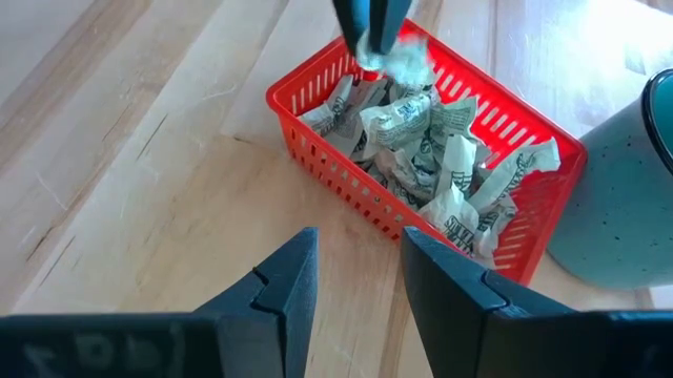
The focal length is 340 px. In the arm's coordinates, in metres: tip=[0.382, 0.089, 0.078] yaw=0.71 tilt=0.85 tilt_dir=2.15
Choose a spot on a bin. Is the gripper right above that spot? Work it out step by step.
Bin: at (314, 158)
Spot straight below the gripper: (330, 295)
Offset right in the image ≈ -0.014 m
Offset up in the image ≈ 0.063 m
Image right, in the arm's axes = (cos(yaw), sin(yaw)) = (cos(0.71), sin(0.71)) = (0.758, 0.652)
Image up, in the arm's axes = (-sin(yaw), cos(yaw)) = (-0.652, 0.758)
Move = offset right * image right + offset up * image up = -0.014 * (0.758, 0.652) + 0.063 * (-0.652, 0.758) = (-0.052, 0.039) m
Goal = tip + move = (0.382, 0.089) + (-0.052, 0.039) = (0.330, 0.128) m
Distance to move = sqrt((-0.052)^2 + 0.039^2) = 0.065 m
Lined up (within 0.02 m)? 0.065 >= 0.02, so no
